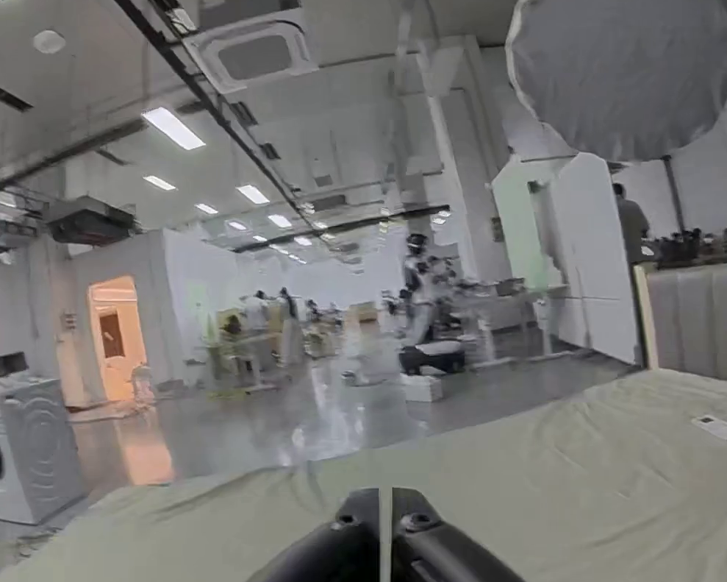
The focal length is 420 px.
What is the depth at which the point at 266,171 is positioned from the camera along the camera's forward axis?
7.457m

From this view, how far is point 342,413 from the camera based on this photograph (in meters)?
3.680

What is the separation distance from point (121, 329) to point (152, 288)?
103.9 cm

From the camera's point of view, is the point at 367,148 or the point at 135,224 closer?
the point at 135,224

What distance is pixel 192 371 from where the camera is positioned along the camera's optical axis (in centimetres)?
690.2

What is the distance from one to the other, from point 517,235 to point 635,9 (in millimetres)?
3762

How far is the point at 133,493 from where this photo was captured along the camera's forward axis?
1103mm

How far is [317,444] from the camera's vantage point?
9.626ft

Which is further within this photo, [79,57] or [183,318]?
[183,318]

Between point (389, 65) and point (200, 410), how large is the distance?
253.02 inches

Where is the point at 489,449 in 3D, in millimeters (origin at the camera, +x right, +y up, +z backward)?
(329, -415, -1016)

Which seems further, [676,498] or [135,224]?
[135,224]

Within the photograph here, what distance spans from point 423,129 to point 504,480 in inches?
305.01

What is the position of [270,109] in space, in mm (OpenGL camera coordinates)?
(-1863, 3583, -7708)

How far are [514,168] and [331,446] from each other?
340.3 cm

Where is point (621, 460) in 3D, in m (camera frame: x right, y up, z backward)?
(0.554, -0.361, -0.739)

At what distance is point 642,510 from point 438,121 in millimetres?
6797

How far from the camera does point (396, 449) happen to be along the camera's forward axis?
3.872ft

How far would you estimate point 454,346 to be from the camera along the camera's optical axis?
428.0 centimetres

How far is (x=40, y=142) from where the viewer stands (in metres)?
6.000

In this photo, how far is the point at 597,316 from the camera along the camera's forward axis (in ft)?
10.881

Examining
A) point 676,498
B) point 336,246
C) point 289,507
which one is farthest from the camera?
point 336,246

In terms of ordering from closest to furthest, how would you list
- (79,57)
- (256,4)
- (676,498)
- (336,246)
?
(676,498), (256,4), (79,57), (336,246)
